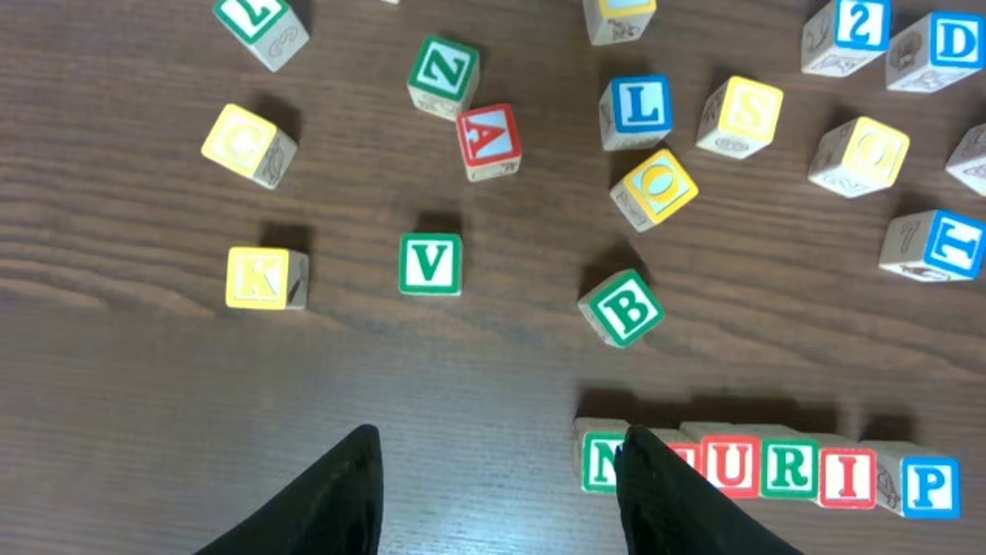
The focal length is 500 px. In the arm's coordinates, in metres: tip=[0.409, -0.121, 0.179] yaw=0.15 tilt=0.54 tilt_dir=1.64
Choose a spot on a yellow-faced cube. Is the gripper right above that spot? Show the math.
Yellow-faced cube: at (265, 270)
Spot straight below the gripper: (478, 366)
Offset right in the picture ≈ -0.107 m
Offset up in the picture ≈ 0.049 m
Picture right, in the arm's axes = (cos(yaw), sin(yaw)) = (cos(0.15), sin(0.15)) = (0.989, 0.149)
Picture up, in the arm's axes = (-sin(yaw), cos(yaw)) = (-0.149, 0.989)
Move = offset right × picture right + offset up × picture up = -0.107 × (0.989, 0.149) + 0.049 × (-0.149, 0.989) = (-0.113, 0.033) m
Target = tip + move = (0.409, -0.121) + (-0.113, 0.033) = (0.296, -0.088) m
Length of the move = √((-0.113)² + 0.033²) = 0.118 m
Lined up (within 0.02 m)? 0.118 ≥ 0.02, so no
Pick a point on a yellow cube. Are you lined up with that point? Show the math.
Yellow cube: at (655, 190)
Spot straight below the gripper: (478, 366)
Offset right in the picture ≈ 0.089 m
Offset up in the picture ≈ 0.092 m
Picture right, in the arm's axes = (cos(yaw), sin(yaw)) = (cos(0.15), sin(0.15)) = (0.989, 0.149)
Picture up, in the arm's axes = (-sin(yaw), cos(yaw)) = (-0.149, 0.989)
Move = offset right × picture right + offset up × picture up = 0.089 × (0.989, 0.149) + 0.092 × (-0.149, 0.989) = (0.074, 0.104) m
Target = tip + move = (0.409, -0.121) + (0.074, 0.104) = (0.483, -0.017) m
Length of the move = √(0.074² + 0.104²) = 0.128 m
Lined up (within 0.02 m)? 0.128 ≥ 0.02, so no
